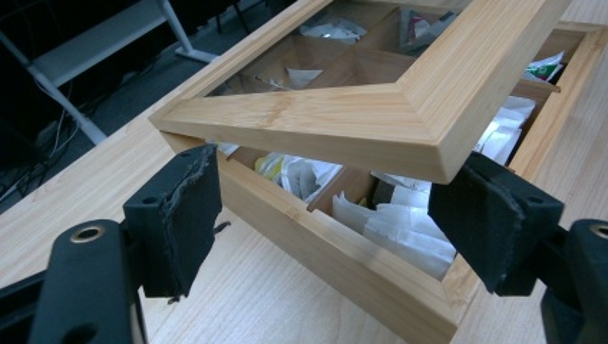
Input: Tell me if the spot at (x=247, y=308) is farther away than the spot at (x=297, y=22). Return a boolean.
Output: false
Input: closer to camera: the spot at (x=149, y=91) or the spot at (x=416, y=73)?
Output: It's the spot at (x=416, y=73).
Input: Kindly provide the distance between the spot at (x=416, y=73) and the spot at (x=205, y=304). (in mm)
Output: approx 204 mm
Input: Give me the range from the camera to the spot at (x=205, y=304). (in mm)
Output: It's roughly 218 mm from the lens.
